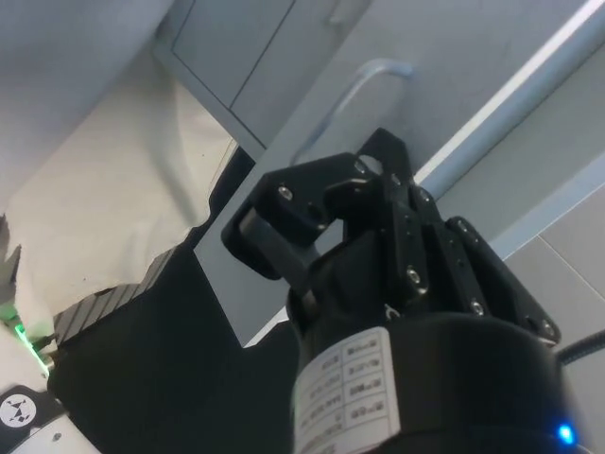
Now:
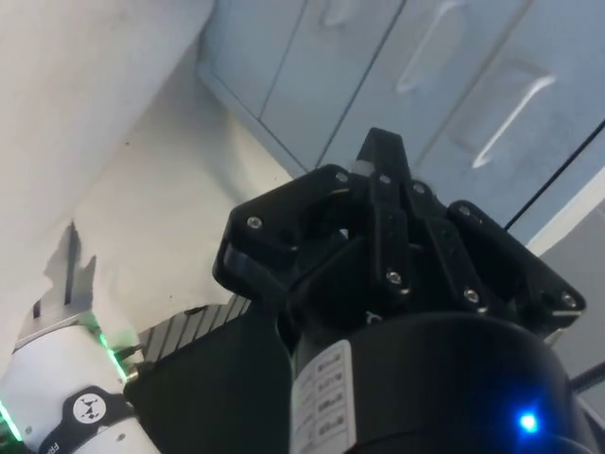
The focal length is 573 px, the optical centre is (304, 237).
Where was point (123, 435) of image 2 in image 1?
[58, 435]
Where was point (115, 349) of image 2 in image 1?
[31, 340]
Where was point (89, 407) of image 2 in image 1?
[17, 409]
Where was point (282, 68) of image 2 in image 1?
[261, 58]
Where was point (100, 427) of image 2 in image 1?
[32, 430]
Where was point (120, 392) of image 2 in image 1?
[45, 388]
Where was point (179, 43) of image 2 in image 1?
[147, 22]
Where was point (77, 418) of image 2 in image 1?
[5, 423]
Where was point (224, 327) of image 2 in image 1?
[129, 305]
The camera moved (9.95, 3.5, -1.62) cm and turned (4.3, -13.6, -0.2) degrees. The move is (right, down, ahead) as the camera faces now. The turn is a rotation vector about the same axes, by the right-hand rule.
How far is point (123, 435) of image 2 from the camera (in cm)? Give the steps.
Same point in image 1: (58, 435)
Lens distortion: small
Corrected for the turn = (58, 435) rotated by (-4.3, 13.6, 0.2) degrees = (202, 468)
Disparity in x = 202 − 123 = 79 px
Pixels from centre = 202 − 304 = -102 px
Depth = (focal length × move right − pixels from centre × move ahead) ÷ disparity = (573 × 9.95 − (-102) × (-1.62)) ÷ 79 = (5701.35 − 165.24) ÷ 79 = 5536.11 ÷ 79 = 70.1 cm
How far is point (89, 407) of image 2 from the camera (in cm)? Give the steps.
Same point in image 1: (17, 409)
Lens distortion: small
Corrected for the turn = (17, 409) rotated by (-4.3, 13.6, 0.2) degrees = (166, 440)
Disparity in x = 166 − 89 = 77 px
Pixels from centre = 166 − 304 = -138 px
Depth = (focal length × move right − pixels from centre × move ahead) ÷ disparity = (573 × 9.95 − (-138) × (-1.62)) ÷ 77 = (5701.35 − 223.56) ÷ 77 = 5477.79 ÷ 77 = 71.1 cm
